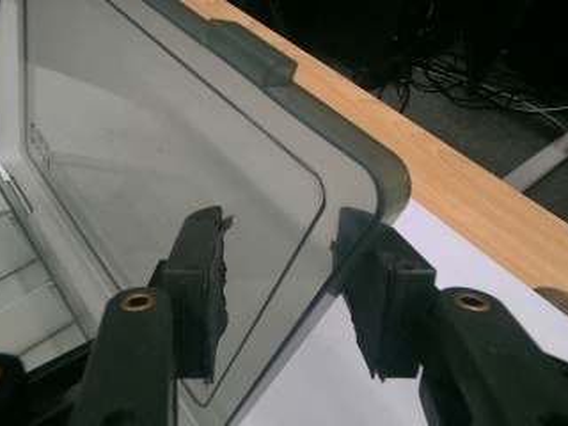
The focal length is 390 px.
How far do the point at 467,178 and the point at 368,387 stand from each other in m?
0.21

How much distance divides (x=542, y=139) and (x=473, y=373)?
1698 millimetres

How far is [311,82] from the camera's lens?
0.39m

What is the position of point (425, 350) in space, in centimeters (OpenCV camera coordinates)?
(2.6, 2.6, 7.5)

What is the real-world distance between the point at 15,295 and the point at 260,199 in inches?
7.17

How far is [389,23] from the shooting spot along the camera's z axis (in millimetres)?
1342

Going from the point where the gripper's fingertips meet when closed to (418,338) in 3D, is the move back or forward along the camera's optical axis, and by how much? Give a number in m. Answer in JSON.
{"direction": "back", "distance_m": 0.036}

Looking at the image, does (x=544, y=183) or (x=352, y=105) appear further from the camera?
(x=544, y=183)

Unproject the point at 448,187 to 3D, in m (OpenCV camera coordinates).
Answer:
(0.130, -0.021, 0.321)

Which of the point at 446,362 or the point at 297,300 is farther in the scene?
the point at 297,300

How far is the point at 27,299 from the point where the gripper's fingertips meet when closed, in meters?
0.12

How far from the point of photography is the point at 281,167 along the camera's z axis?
91 millimetres

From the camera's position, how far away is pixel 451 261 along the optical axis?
0.25 metres

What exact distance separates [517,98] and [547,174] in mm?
412

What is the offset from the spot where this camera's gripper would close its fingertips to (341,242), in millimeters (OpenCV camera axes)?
(14, 0, -28)

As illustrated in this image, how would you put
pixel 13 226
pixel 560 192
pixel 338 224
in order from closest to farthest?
pixel 338 224 < pixel 13 226 < pixel 560 192

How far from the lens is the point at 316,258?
8.9 cm

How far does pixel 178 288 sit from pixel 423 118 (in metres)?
1.51

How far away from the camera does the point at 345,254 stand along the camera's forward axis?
8.5 centimetres

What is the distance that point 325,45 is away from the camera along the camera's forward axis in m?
1.53

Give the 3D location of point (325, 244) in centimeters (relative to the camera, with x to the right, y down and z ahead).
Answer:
(0.9, 0.7, 8.7)

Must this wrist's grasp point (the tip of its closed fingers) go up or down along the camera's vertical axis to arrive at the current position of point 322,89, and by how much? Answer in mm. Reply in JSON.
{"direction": "up", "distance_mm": 128}

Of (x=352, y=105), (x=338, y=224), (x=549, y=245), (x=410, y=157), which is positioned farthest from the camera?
(x=352, y=105)

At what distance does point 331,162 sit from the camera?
83 mm

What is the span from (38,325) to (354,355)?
160mm

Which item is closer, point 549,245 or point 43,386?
point 43,386

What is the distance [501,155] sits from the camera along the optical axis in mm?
1375
